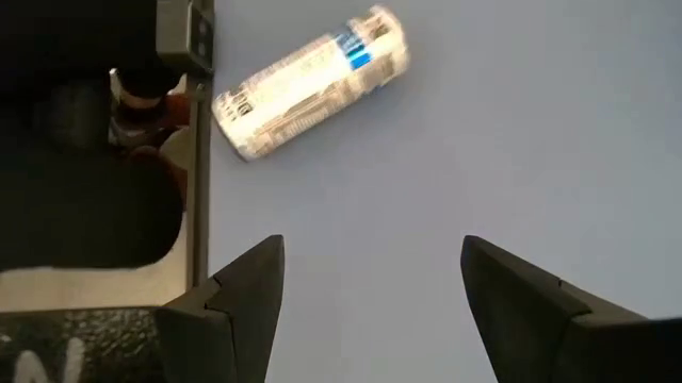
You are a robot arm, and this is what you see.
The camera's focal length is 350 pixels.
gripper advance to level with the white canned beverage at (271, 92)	6 in
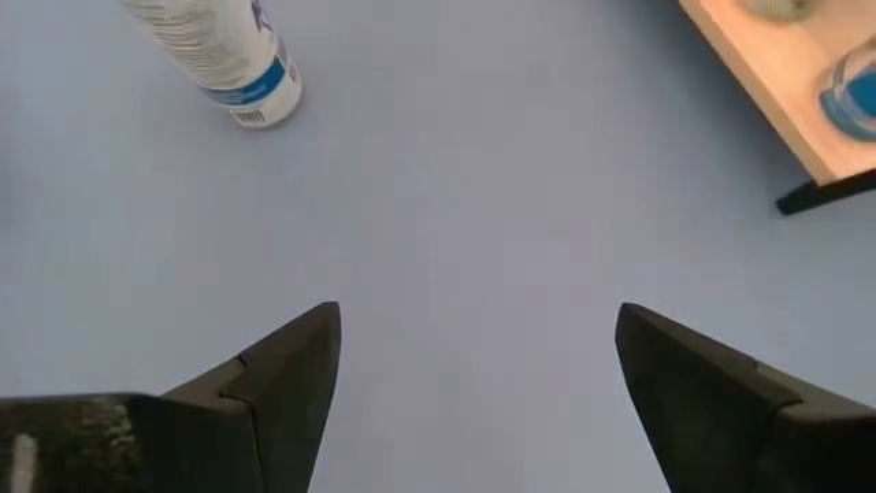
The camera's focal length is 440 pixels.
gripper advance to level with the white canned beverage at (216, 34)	5 in
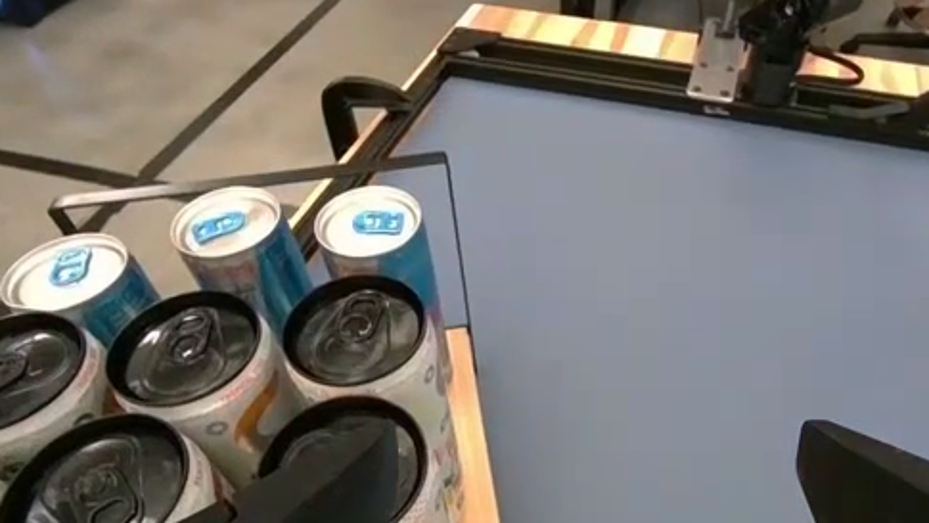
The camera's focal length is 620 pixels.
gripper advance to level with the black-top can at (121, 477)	3 in
